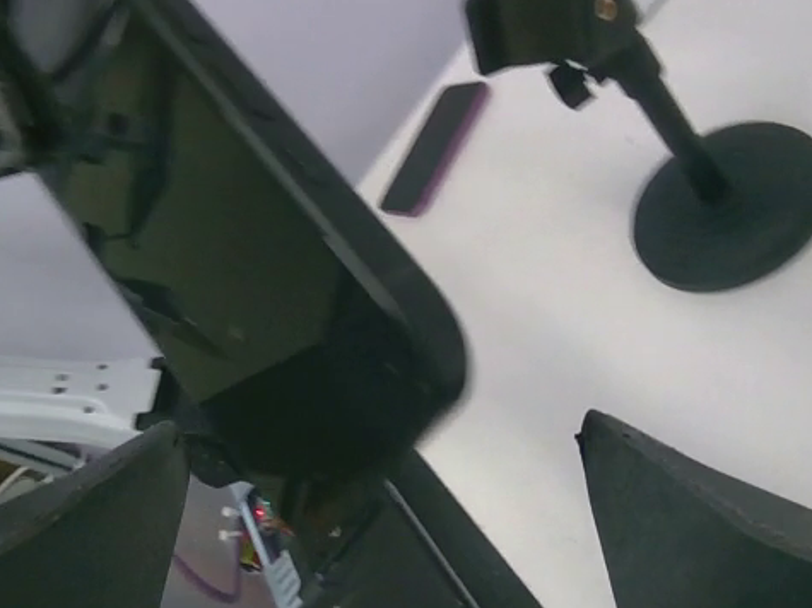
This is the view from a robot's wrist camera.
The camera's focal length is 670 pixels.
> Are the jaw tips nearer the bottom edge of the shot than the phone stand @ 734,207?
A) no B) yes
B
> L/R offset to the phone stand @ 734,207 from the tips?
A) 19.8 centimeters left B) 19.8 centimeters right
B
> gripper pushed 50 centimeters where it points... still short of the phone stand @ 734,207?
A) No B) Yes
A
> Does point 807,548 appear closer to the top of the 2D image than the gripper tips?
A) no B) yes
A
